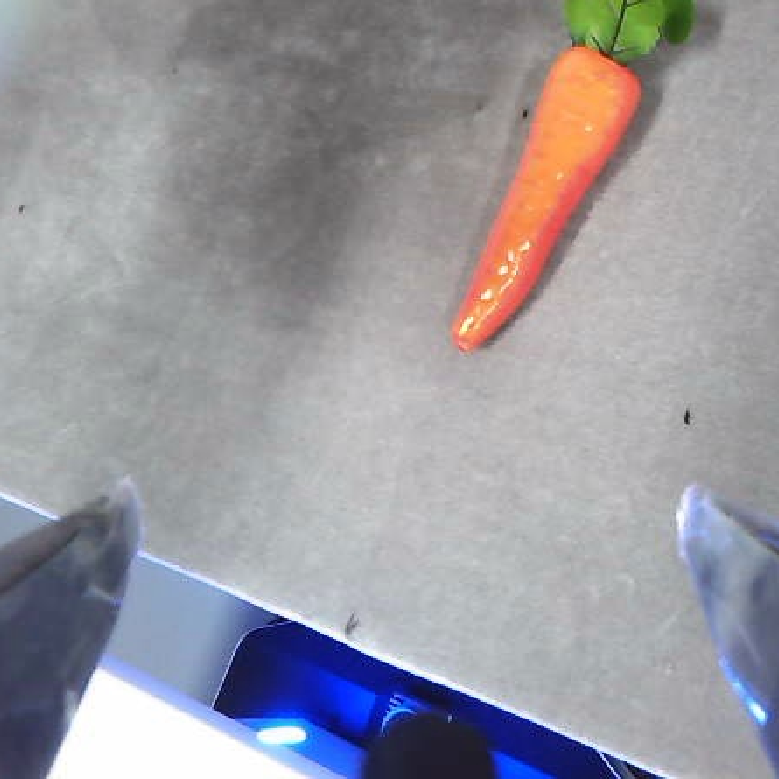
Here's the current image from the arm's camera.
Q: Does the end effector have to travel left to line up with the carrot near [590, 95]? Yes or no?
A: No.
Q: The carrot near [590, 95]: how far in front of the fingers, along the direction the hand points?
A: 236 mm.
